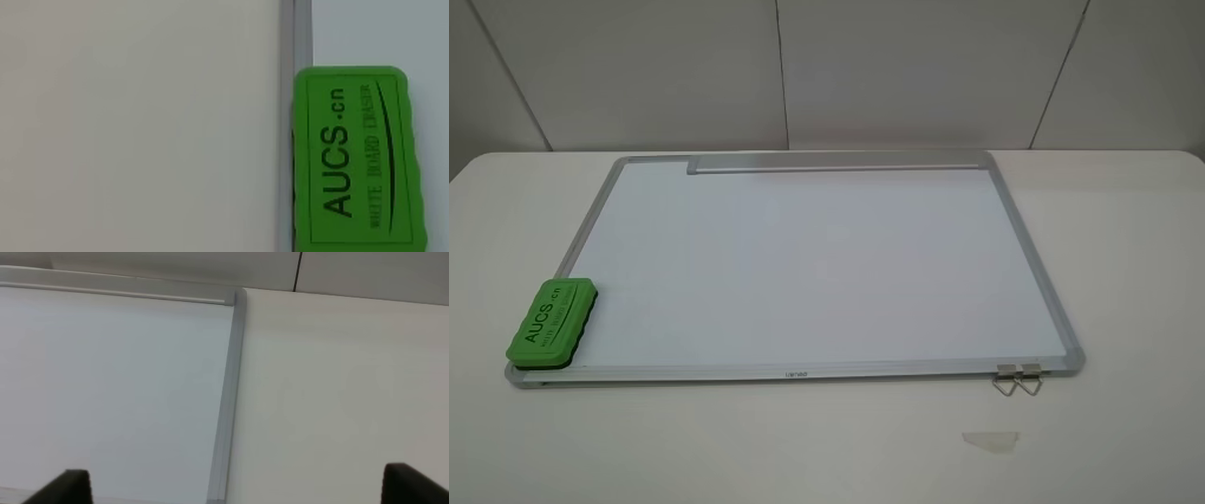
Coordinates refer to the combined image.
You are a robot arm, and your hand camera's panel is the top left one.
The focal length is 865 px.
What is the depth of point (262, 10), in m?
0.515
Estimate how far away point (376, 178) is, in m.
0.412
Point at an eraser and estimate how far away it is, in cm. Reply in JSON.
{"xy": [355, 171], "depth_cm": 41.4}
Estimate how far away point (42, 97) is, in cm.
47.2
